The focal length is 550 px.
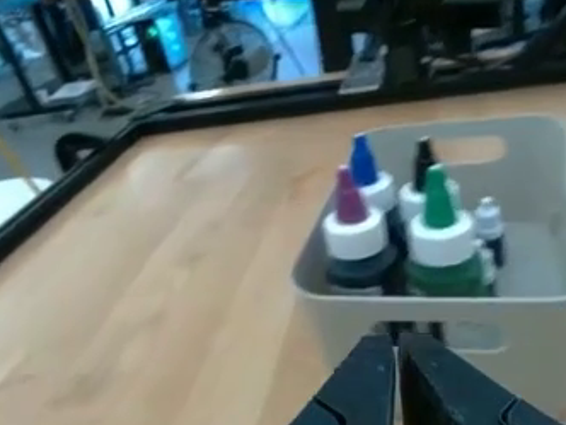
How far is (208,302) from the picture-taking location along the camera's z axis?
0.40 meters

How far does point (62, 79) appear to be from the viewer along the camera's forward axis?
4063 mm

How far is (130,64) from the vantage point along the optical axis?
4.07m

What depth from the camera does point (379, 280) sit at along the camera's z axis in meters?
0.25

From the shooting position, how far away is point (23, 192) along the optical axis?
4.400ft

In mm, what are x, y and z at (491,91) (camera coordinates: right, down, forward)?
(253, -146, 655)

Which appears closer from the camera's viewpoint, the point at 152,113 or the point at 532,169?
the point at 532,169

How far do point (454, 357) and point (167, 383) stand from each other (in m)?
0.28

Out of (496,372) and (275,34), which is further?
(275,34)

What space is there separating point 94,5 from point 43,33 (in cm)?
37.9

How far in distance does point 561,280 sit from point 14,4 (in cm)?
417.0

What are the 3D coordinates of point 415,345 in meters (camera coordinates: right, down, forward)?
(0.023, 0.023, 0.094)

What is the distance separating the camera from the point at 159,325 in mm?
394

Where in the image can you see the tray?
(537, 285)

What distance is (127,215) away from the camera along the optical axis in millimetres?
572

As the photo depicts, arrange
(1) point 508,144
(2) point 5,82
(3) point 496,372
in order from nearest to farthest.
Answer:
(3) point 496,372 → (1) point 508,144 → (2) point 5,82

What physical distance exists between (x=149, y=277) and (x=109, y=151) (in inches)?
12.75

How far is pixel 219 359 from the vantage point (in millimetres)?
345
